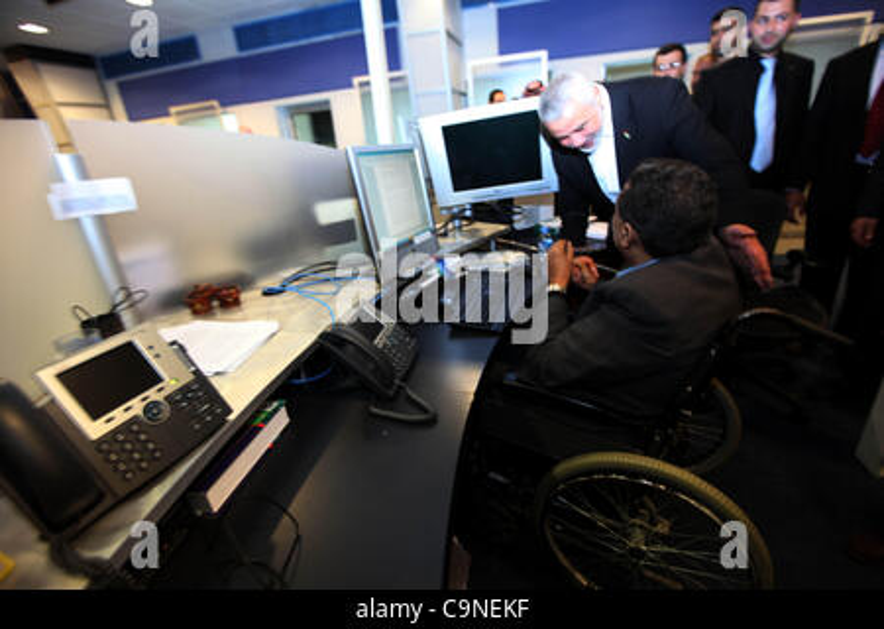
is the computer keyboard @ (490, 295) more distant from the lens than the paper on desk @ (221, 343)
yes

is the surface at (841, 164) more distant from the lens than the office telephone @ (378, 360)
yes

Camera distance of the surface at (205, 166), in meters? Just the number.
1.090

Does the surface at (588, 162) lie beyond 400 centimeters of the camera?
no

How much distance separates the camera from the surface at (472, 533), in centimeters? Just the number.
129.8

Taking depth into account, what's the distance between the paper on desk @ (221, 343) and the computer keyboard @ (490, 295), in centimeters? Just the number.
71.5

